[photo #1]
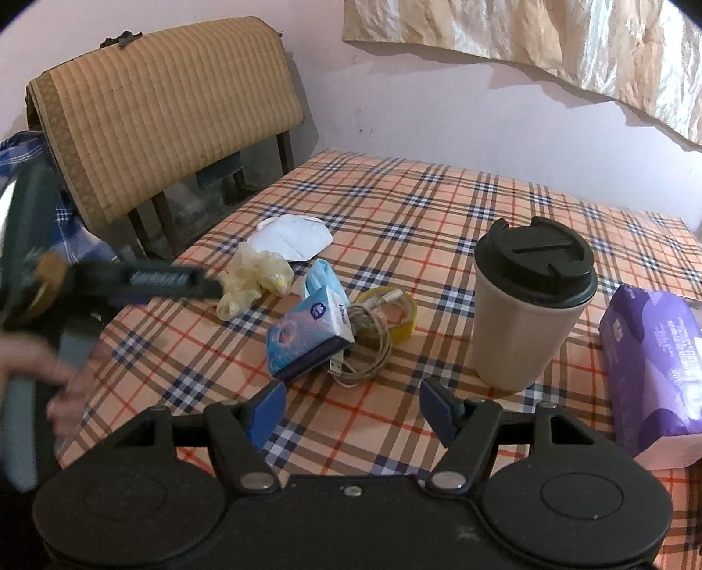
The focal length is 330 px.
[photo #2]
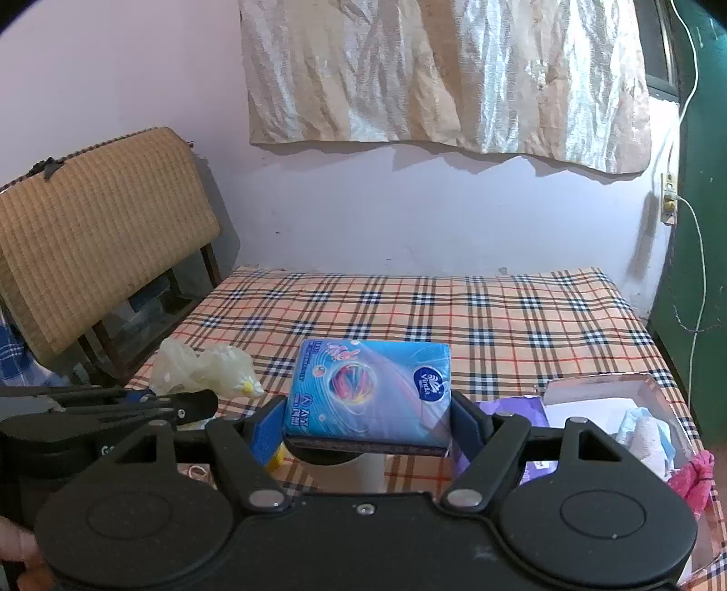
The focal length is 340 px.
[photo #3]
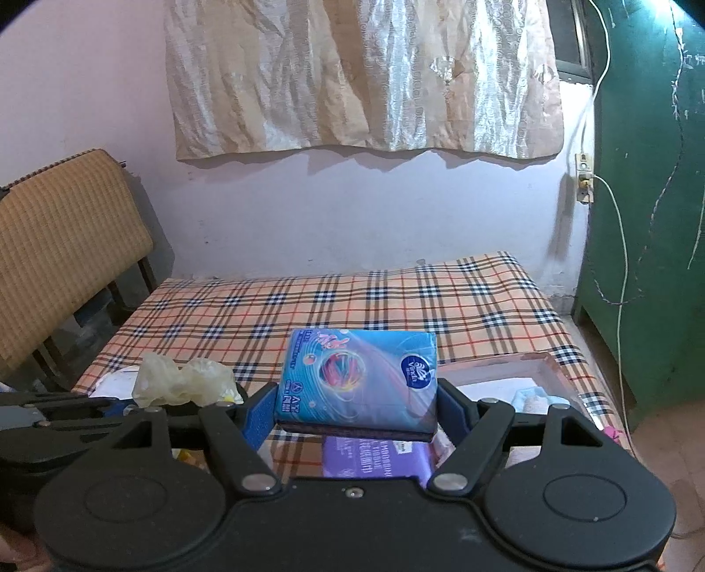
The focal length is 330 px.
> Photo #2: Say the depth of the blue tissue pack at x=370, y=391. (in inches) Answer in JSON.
{"result_in": 5.0}
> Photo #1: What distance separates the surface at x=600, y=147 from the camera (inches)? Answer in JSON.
{"result_in": 26.9}
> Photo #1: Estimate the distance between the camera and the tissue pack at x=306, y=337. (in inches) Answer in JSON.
{"result_in": 9.6}
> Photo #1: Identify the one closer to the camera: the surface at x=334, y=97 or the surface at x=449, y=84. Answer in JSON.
{"result": "surface at x=449, y=84"}
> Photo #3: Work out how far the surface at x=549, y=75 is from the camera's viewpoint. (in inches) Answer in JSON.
{"result_in": 26.7}
